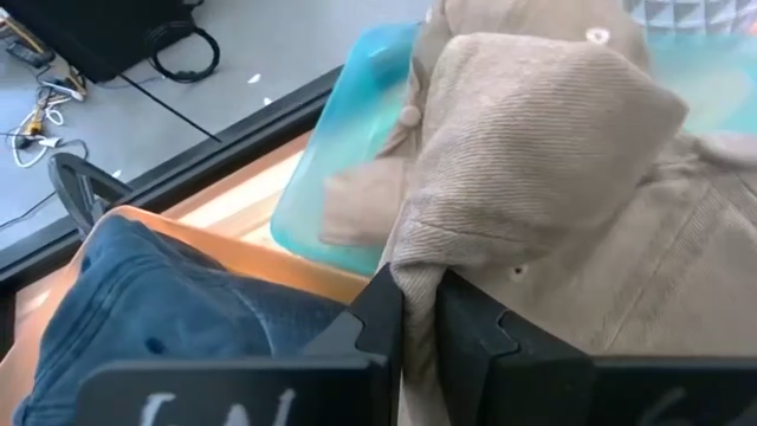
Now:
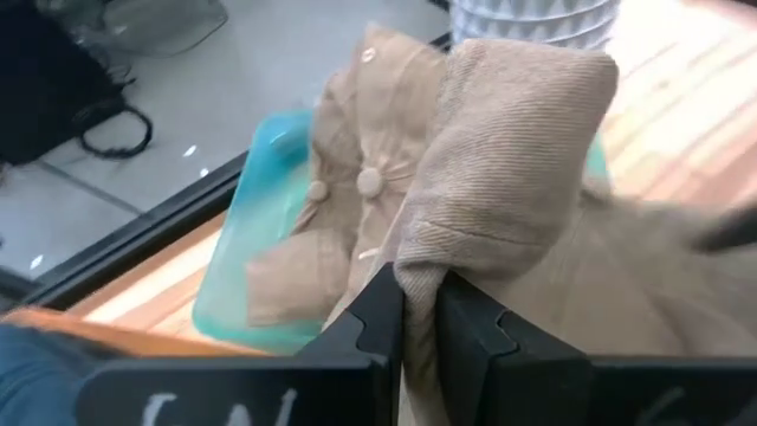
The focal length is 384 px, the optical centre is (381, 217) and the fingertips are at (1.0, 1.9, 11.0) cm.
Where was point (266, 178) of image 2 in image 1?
[358, 96]
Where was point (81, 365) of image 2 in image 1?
[179, 263]
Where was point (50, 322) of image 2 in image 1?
[150, 221]
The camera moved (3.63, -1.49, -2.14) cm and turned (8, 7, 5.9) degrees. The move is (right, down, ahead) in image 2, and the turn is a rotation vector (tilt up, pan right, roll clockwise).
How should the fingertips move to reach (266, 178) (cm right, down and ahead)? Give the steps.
Match in image 1: (358, 96)
Lens distortion: small
Without the rotation = (358, 96) rotated by (-8, -7, -5.9) degrees = (302, 157)
Parallax in x = 302 - 266 = 36 px
Pixels from centre = 302 - 381 = -79 px
Depth = (focal length * move right - pixels from centre * move ahead) / parallax = (384 * 3.63 - (-79) * (-2.14)) / 36 = (1393.92 - 169.06) / 36 = 1224.86 / 36 = 34.0 cm
Right of the camera = (x - centre x) * depth / focal length = (266 - 381) * 34.0 / 384 = -10.2 cm
Down from the camera = (y - centre y) * depth / focal length = (178 - 217) * 34.0 / 384 = -3.5 cm
From the fingertips = (right, down, depth) - fingertips = (-10.2, -3.5, 34.0) - (1.0, 1.9, 11.0) = (-11.2, -5.4, 23.0) cm
Between the fingers? no
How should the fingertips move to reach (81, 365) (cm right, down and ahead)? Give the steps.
Match in image 1: (179, 263)
Lens distortion: small, but the parallax is too slight for a reliable depth
Depth: about 19.3 cm
Right of the camera: about -15.3 cm
Down from the camera: about 7.5 cm
From the fingertips = (right, down, depth) - fingertips = (-15.3, 7.5, 19.3) - (1.0, 1.9, 11.0) = (-16.3, 5.6, 8.3) cm
Between the fingers? no
